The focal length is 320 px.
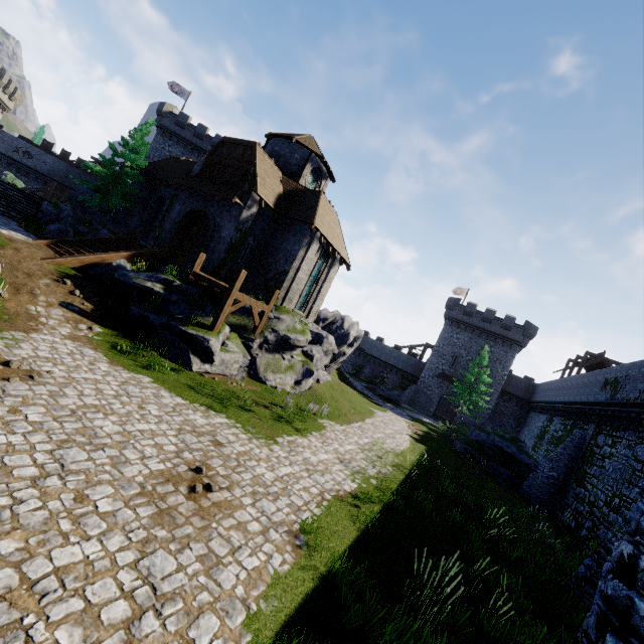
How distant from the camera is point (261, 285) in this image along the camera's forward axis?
2161cm

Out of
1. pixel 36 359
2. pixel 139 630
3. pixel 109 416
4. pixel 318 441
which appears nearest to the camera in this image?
pixel 139 630

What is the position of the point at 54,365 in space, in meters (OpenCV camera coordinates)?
(-7.35, 1.20, 8.86)

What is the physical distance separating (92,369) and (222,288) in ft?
22.3

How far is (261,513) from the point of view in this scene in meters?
6.80

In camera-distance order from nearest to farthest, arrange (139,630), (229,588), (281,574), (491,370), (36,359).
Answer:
1. (139,630)
2. (229,588)
3. (281,574)
4. (36,359)
5. (491,370)

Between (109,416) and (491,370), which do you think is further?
(491,370)

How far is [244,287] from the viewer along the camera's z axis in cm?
2217

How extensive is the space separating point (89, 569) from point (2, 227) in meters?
17.9

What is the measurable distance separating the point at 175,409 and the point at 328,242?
16025 mm

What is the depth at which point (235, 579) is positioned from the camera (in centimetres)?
500

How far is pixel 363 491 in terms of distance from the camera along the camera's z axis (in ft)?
32.1

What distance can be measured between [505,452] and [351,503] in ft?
71.5

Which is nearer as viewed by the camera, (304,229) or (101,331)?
(101,331)

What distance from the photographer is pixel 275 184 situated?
22.0 metres

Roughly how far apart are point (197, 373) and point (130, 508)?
9.04m

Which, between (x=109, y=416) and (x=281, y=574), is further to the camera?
(x=109, y=416)

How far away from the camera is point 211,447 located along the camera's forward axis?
8.49 m

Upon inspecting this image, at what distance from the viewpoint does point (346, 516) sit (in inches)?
327

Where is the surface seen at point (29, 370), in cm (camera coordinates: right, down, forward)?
(-728, 121, 802)

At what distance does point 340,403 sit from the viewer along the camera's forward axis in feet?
71.4

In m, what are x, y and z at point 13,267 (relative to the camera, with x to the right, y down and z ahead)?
(-11.94, -2.12, 12.47)

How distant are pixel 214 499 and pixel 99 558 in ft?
7.91
